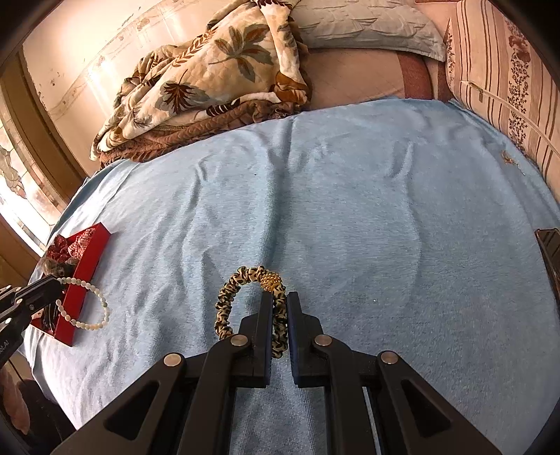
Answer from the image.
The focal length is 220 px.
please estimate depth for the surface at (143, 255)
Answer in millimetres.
259 mm
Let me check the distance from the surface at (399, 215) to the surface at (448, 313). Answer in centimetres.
10.7 cm
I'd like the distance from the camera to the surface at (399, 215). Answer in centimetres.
18.8 cm
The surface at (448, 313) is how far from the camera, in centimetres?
11.8 cm
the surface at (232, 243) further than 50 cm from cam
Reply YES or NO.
NO
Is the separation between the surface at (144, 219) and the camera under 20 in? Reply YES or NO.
YES
